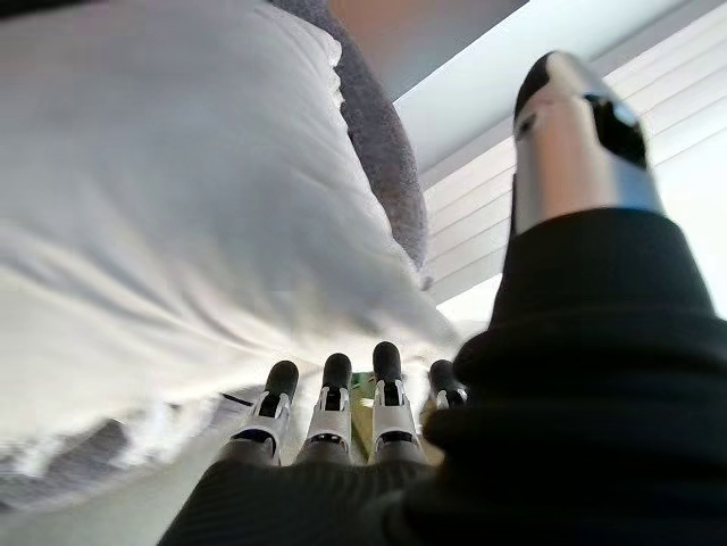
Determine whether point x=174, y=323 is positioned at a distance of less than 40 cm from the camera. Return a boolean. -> true
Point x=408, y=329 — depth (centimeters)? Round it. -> roughly 16 cm
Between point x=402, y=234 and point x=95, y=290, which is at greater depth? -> point x=402, y=234
